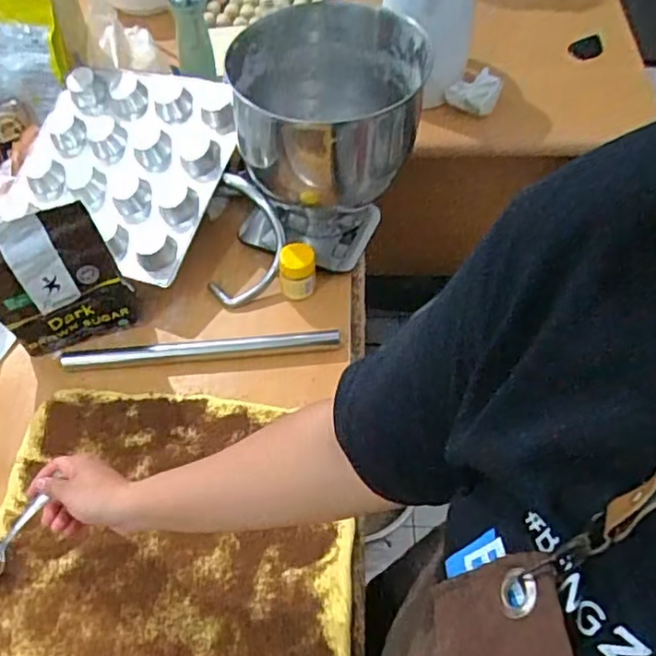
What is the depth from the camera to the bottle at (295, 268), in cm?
80.1
